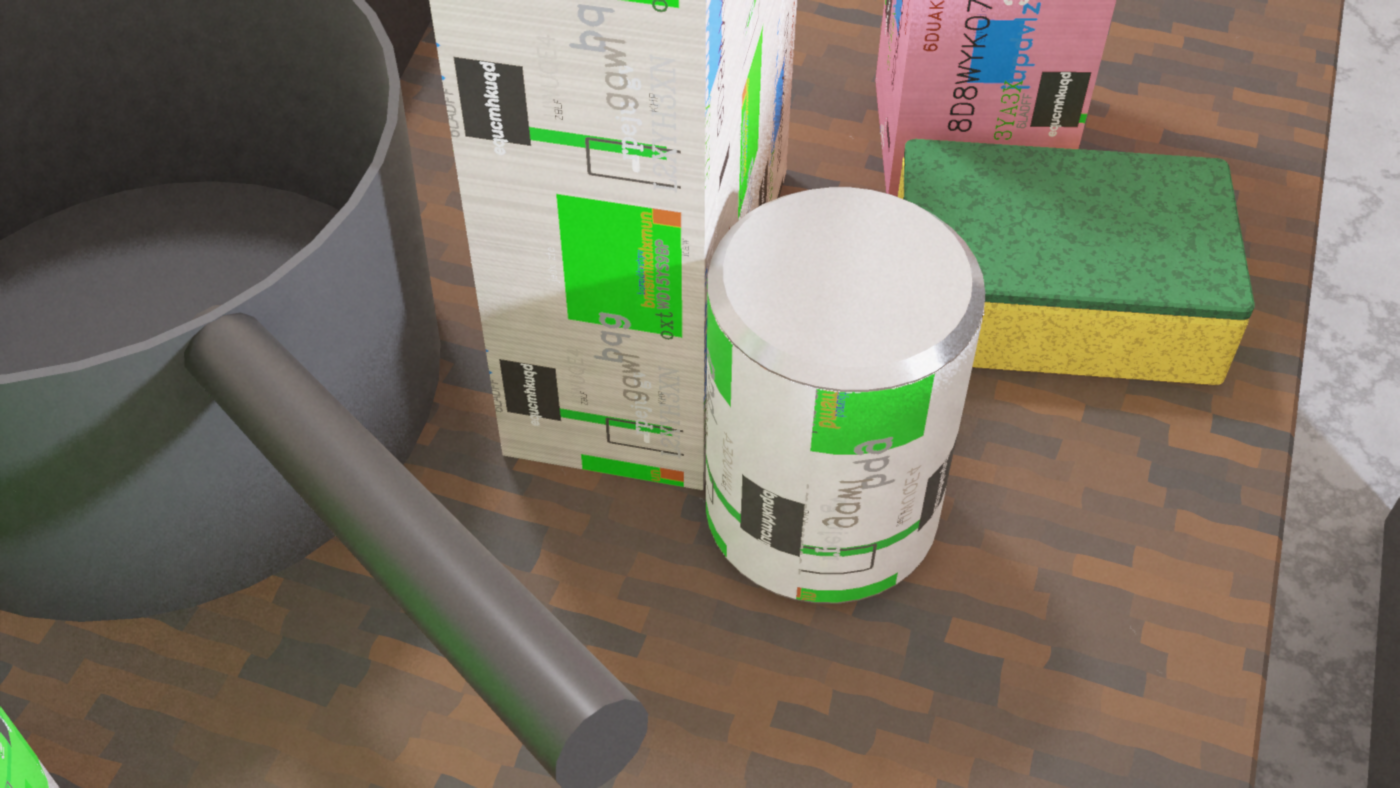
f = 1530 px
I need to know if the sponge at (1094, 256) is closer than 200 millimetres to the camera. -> No.
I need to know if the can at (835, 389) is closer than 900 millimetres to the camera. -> Yes.
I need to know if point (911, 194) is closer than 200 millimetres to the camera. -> No.
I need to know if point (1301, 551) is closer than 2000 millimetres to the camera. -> Yes.
